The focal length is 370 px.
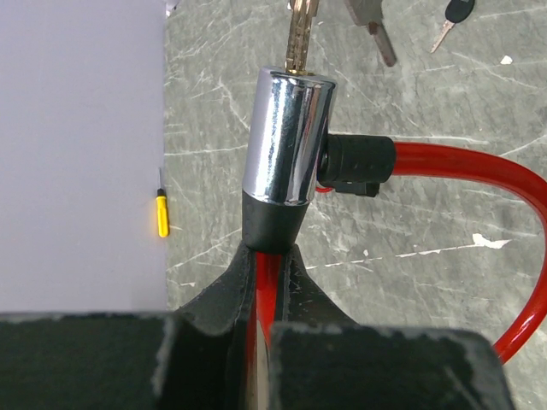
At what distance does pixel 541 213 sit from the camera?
173mm

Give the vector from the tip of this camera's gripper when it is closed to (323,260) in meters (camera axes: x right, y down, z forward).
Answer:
(0.064, 0.054, 0.325)

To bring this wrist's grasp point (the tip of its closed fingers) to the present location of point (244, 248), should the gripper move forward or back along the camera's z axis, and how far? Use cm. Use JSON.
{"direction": "back", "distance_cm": 1.9}

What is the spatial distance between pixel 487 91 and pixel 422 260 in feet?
0.60

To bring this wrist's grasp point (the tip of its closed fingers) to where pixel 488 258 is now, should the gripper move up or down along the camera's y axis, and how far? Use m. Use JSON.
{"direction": "down", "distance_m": 0.032}

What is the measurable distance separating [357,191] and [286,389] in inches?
16.04

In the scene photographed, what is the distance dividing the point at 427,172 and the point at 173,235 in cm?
64.7

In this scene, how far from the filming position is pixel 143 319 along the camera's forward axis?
3.5 cm

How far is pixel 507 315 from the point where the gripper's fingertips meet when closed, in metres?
0.29

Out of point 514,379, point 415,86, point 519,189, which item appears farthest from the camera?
point 415,86

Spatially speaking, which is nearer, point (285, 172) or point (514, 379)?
point (285, 172)

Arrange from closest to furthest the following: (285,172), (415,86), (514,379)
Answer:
(285,172)
(514,379)
(415,86)

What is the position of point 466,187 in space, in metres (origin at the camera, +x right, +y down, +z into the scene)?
(0.194, -0.018, 0.361)

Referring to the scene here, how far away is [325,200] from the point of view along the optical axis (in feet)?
1.58

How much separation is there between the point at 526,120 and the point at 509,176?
0.23m

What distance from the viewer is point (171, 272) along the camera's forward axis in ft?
2.38

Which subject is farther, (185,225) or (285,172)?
(185,225)

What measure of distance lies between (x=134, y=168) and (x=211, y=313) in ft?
2.37

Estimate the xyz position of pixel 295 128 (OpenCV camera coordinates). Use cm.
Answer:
(0.7, -2.2, 10.9)

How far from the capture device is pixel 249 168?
0.394ft

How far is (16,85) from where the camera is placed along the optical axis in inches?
24.57

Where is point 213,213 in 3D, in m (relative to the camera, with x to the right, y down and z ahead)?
(-0.104, 0.016, 0.649)

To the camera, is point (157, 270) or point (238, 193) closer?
point (238, 193)

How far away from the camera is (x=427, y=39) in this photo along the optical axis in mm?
406

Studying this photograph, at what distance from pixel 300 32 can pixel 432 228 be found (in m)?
0.32

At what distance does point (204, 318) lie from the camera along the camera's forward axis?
75mm

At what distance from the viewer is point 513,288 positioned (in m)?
0.32
